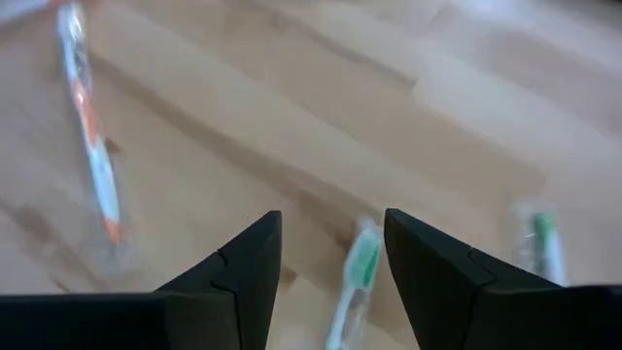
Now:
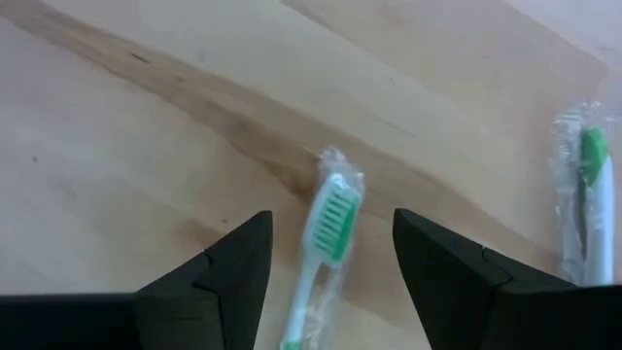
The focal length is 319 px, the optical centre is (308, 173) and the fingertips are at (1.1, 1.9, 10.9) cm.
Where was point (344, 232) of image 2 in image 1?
[370, 267]
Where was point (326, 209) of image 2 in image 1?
[358, 251]
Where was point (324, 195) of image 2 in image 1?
[358, 243]
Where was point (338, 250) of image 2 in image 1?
[366, 279]
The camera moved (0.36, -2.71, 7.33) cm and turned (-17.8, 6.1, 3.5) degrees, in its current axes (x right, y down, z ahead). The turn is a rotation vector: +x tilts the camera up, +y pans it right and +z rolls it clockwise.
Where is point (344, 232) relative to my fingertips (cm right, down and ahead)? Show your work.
Match in image 1: (370, 267)
Lens distortion: small
Without the rotation = (370, 267) rotated by (17.8, -6.1, -3.5) degrees = (336, 162)
Disparity in y = 162 - 232 = -70 px
Pixels from centre = 162 - 173 = -11 px
Depth = (focal length * move down - pixels from centre * move ahead) / disparity = (319 * (-2.71) - (-11) * 7.33) / (-70) = (-864.49 - (-80.63)) / (-70) = -783.86 / (-70) = 11.2 cm
Right of the camera = (x - centre x) * depth / focal length = (344 - 308) * 11.2 / 319 = 1.3 cm
Down from the camera = (y - centre y) * depth / focal length = (232 - 173) * 11.2 / 319 = 2.1 cm
From the fingertips = (right, down, depth) - fingertips = (1.3, 2.1, 11.2) - (1.1, 1.9, 10.9) = (0.2, 0.2, 0.3) cm
Between the fingers? yes
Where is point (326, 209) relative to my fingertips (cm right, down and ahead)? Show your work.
Match in image 1: (358, 251)
Lens distortion: small
Without the rotation = (358, 251) rotated by (17.8, -6.1, -3.5) degrees = (324, 148)
Disparity in y = 148 - 209 = -61 px
Pixels from centre = 148 - 173 = -25 px
Depth = (focal length * move down - pixels from centre * move ahead) / disparity = (319 * (-2.71) - (-25) * 7.33) / (-61) = (-864.49 - (-183.25)) / (-61) = -681.24 / (-61) = 11.2 cm
Right of the camera = (x - centre x) * depth / focal length = (326 - 308) * 11.2 / 319 = 0.6 cm
Down from the camera = (y - centre y) * depth / focal length = (209 - 173) * 11.2 / 319 = 1.3 cm
From the fingertips = (right, down, depth) - fingertips = (0.6, 1.3, 11.2) - (1.1, 1.9, 10.9) = (-0.5, -0.6, 0.3) cm
Between the fingers? yes
